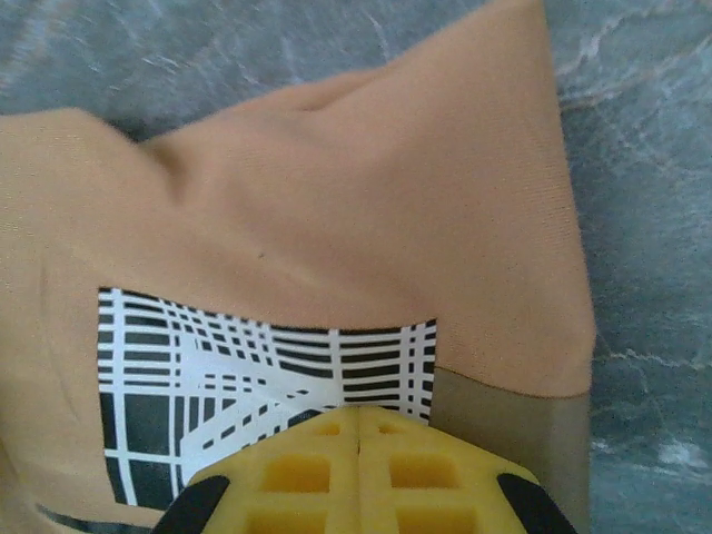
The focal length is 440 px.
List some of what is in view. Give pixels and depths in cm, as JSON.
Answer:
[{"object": "shirt", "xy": [335, 189], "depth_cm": 8.2}]

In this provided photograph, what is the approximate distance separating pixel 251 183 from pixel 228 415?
5.6 centimetres

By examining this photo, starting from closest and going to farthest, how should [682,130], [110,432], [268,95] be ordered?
[682,130], [268,95], [110,432]

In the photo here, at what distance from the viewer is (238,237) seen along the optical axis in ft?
0.30

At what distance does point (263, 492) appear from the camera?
6.1 cm

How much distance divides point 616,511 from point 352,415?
5.7 cm

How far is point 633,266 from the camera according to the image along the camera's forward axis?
76mm

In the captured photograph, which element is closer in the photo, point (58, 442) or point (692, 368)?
point (692, 368)

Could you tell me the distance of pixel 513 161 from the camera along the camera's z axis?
0.07m

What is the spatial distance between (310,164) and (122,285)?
0.06 metres

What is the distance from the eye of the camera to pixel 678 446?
80mm

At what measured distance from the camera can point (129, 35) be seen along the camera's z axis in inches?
4.17

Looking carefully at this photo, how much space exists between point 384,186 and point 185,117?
5.7cm

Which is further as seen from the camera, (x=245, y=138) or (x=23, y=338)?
(x=23, y=338)

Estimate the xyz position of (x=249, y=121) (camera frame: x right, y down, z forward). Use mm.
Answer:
(-23, -29, 89)

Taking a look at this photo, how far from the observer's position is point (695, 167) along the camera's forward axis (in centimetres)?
7.0

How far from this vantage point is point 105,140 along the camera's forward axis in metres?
0.10

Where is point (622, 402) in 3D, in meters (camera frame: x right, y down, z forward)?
(0.050, 0.026, 0.082)
